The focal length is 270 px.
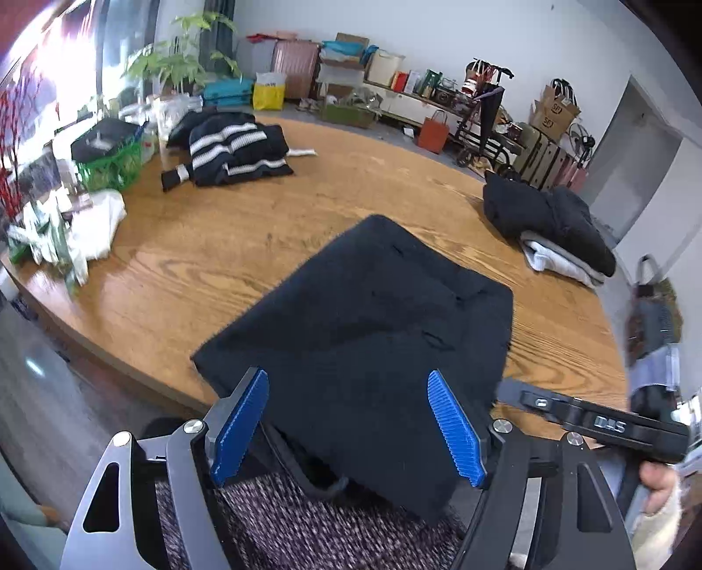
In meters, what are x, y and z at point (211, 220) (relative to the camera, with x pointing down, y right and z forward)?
(-0.103, -0.175, 0.304)

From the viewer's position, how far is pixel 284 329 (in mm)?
203

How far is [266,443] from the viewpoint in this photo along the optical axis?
0.158 m

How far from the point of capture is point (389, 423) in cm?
17.8

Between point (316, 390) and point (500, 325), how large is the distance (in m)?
0.197

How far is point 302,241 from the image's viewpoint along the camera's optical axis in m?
0.316

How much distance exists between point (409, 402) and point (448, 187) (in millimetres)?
506

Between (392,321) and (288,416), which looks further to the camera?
(392,321)

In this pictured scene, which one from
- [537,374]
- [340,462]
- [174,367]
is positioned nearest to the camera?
[340,462]

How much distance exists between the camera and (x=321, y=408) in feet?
0.575

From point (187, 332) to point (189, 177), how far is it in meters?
0.285

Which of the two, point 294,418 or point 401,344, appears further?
point 401,344

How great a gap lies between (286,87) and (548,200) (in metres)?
2.474

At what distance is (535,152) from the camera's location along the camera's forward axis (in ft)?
6.135

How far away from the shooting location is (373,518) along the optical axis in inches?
6.32

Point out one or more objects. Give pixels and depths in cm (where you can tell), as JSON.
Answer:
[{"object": "plant", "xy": [176, 66]}, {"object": "green basket", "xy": [110, 165]}, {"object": "dark sweater", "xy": [368, 333], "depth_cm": 22.1}, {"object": "wooden table", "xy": [210, 245], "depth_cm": 27.9}, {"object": "black-and-white striped garment", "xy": [237, 151], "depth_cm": 37.2}]

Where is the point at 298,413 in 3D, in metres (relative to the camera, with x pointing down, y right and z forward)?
(0.076, -0.033, 0.169)

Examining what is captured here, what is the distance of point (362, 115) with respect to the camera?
1.729 metres
